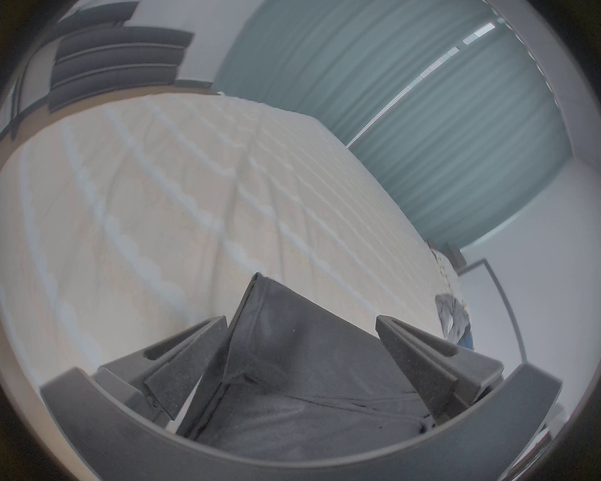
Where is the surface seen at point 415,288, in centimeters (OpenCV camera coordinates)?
(37.6, 15.6, 45.0)

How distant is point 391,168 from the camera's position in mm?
1236

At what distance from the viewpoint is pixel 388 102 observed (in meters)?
0.930

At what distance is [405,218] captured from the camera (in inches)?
41.81

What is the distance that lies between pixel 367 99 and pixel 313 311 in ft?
5.075

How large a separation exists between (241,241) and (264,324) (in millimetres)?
87

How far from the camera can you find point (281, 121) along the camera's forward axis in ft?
1.602

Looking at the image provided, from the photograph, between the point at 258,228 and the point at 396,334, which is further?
the point at 258,228

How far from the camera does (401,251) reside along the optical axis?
537mm

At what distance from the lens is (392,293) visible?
329mm

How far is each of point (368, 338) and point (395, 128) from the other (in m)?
1.506

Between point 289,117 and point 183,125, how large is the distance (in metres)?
0.545

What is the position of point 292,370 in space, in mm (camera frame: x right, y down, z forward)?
(-7, 113, 119)

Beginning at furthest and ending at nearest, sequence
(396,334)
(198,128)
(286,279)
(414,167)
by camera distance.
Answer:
(414,167) > (198,128) > (286,279) > (396,334)

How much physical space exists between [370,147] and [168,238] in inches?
59.94

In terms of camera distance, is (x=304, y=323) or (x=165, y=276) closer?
(x=165, y=276)

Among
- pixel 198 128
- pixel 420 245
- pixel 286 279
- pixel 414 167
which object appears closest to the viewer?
pixel 286 279

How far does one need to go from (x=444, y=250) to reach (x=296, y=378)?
2.124 m

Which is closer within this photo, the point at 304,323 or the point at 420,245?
the point at 304,323

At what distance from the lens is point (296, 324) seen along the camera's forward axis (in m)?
0.146

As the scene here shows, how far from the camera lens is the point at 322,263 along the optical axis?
233 millimetres

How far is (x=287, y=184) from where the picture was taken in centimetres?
28.4

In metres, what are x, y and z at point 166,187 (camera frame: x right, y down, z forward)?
(-0.142, -0.057, 0.137)
